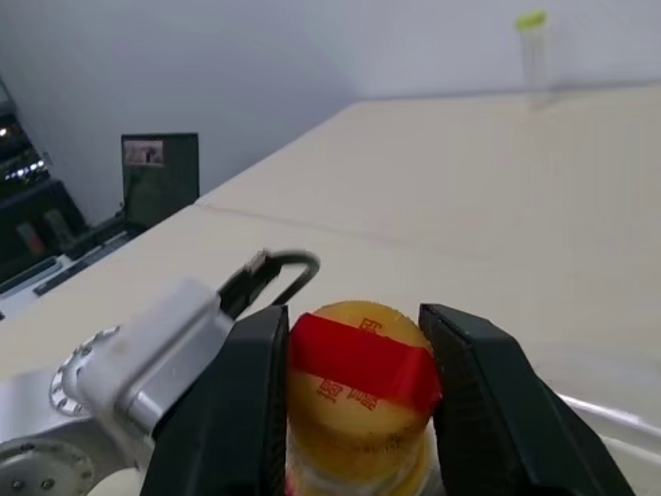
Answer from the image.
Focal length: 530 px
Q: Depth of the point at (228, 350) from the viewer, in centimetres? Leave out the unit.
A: 7.8
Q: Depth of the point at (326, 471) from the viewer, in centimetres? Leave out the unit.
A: 9.1
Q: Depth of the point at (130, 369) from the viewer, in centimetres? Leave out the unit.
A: 14.5
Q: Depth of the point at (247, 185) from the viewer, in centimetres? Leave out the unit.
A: 80.9
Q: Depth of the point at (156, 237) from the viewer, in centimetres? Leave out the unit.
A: 73.2
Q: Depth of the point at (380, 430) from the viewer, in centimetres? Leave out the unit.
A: 8.1
